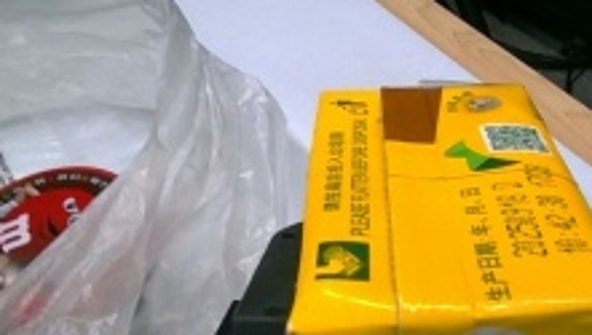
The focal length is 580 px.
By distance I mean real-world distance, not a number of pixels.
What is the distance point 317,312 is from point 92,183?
0.602 ft

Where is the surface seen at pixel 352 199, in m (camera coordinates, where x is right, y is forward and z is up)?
(0.008, 0.084, -0.005)

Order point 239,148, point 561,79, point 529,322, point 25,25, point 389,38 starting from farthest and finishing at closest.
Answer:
point 561,79 → point 389,38 → point 25,25 → point 239,148 → point 529,322

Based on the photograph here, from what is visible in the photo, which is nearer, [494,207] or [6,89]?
[494,207]

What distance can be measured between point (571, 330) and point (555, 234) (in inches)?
0.56

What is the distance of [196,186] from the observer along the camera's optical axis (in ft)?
0.714

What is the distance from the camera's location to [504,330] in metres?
0.063

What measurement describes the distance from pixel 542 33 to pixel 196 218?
1.604 metres

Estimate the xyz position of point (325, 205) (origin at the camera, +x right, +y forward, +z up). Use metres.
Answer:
(0.004, 0.083, -0.005)

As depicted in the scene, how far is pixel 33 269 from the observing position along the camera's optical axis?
17.1cm

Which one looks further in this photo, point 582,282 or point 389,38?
point 389,38

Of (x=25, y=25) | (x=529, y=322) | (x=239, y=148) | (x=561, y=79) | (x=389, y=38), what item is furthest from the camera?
(x=561, y=79)

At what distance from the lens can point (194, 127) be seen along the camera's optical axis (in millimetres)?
213

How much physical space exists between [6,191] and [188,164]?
75mm

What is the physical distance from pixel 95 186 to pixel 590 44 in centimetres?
156.9

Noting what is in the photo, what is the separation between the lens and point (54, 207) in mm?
223

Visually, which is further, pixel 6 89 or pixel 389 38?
pixel 389 38

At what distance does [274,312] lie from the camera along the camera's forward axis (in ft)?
0.244

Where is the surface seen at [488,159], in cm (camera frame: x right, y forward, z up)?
(3.0, 8.7, 0.1)

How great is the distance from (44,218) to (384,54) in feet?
0.877

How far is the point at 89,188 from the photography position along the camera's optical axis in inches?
9.06

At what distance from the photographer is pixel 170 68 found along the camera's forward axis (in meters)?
0.209

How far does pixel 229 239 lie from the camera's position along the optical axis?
0.219 m
